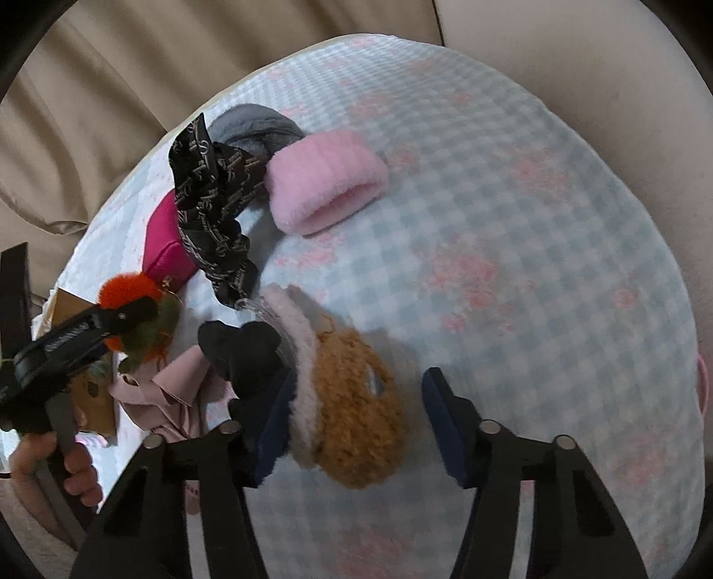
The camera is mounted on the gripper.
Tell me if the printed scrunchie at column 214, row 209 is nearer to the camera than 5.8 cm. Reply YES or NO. NO.
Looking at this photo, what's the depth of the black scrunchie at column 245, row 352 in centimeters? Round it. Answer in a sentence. The depth is 12 cm.
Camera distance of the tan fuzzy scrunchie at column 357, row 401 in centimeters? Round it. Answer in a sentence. I'd estimate 10 cm.
